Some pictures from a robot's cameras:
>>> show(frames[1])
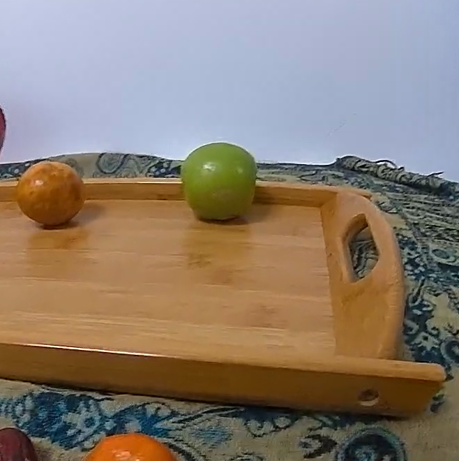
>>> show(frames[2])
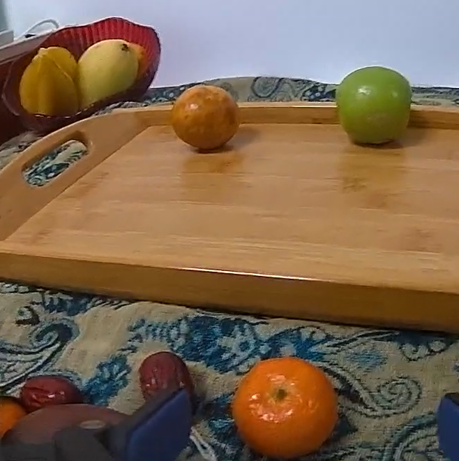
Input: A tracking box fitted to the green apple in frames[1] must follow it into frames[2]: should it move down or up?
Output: up
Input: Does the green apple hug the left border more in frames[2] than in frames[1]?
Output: no
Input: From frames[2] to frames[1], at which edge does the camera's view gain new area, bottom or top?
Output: top
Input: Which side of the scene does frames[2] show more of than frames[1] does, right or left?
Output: left
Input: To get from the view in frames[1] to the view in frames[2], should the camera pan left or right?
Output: left
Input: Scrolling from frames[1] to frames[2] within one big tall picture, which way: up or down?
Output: down
